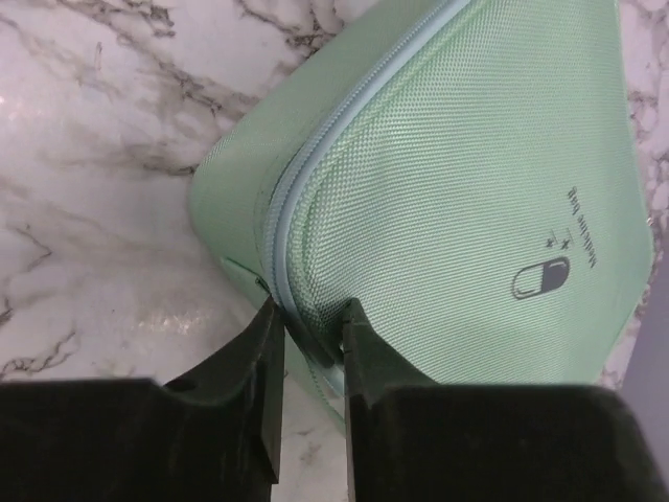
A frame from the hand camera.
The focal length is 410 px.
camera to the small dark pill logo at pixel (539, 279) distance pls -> 19.7 centimeters
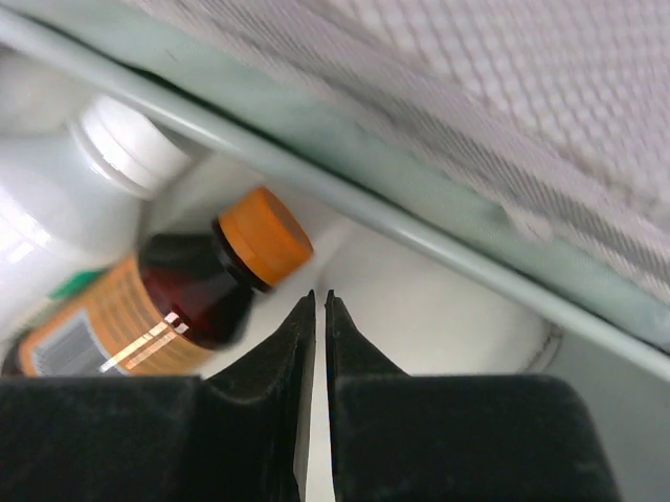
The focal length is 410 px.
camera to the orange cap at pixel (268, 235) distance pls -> 11.1 centimeters
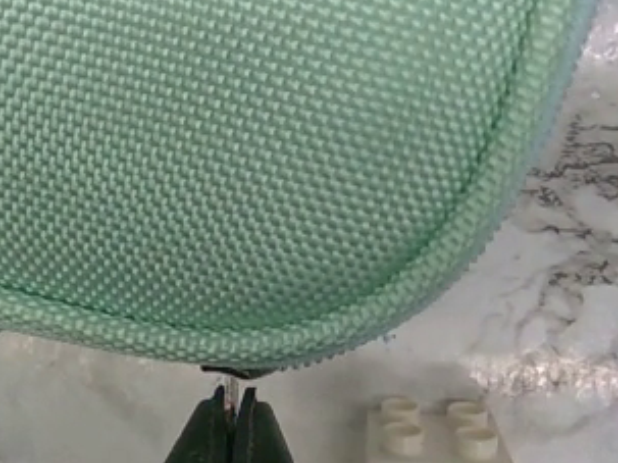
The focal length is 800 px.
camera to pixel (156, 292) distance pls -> 9.9 centimeters
